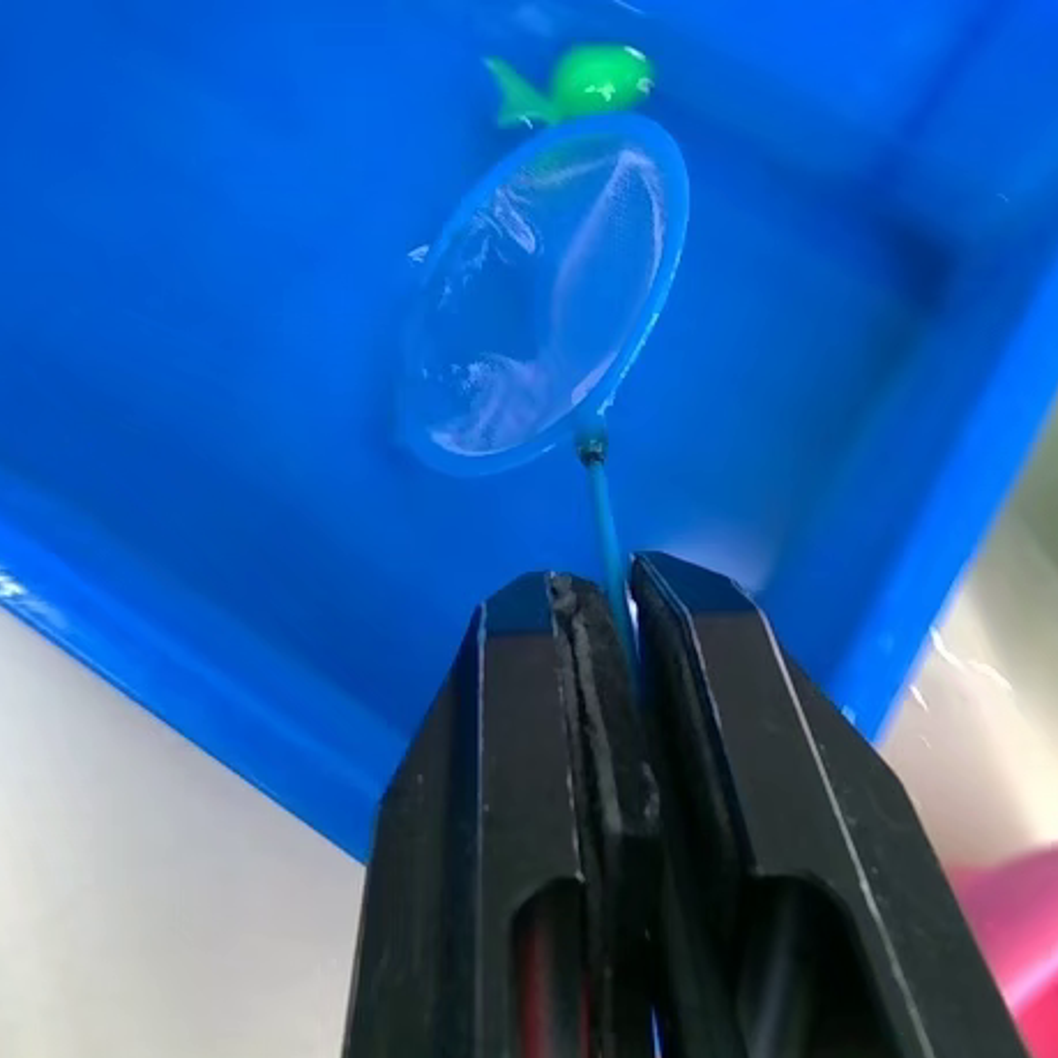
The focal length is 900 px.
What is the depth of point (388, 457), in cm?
18.4
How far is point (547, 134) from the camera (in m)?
0.18
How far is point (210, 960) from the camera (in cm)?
16.1
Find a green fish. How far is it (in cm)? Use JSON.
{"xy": [598, 79], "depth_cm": 19.5}
